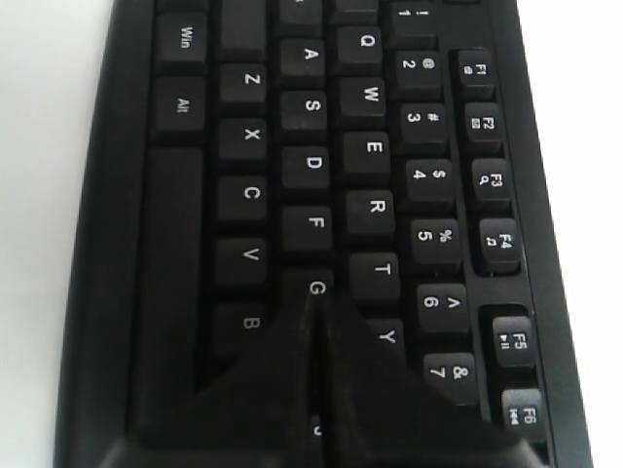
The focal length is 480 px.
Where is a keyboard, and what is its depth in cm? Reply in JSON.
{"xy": [288, 148], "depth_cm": 14.6}
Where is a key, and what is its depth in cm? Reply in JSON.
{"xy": [180, 31], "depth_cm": 15.5}
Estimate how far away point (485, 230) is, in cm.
14.2
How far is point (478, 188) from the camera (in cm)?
14.5
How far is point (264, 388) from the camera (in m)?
0.071
